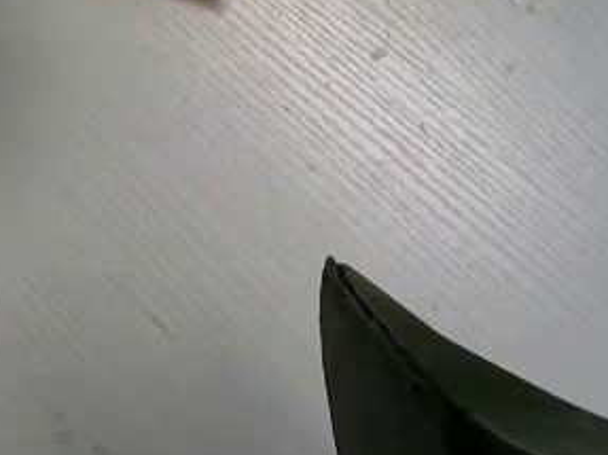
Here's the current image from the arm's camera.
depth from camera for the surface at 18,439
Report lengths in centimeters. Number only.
30.7
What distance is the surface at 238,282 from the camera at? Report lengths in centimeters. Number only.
30.8
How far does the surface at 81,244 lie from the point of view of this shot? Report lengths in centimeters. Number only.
30.9
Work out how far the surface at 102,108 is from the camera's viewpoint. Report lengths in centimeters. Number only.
31.1
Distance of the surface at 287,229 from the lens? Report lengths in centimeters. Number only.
30.8
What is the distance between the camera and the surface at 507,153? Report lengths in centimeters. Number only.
30.9
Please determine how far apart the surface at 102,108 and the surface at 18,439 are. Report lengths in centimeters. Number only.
13.0
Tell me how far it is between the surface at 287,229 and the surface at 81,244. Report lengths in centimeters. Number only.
7.8
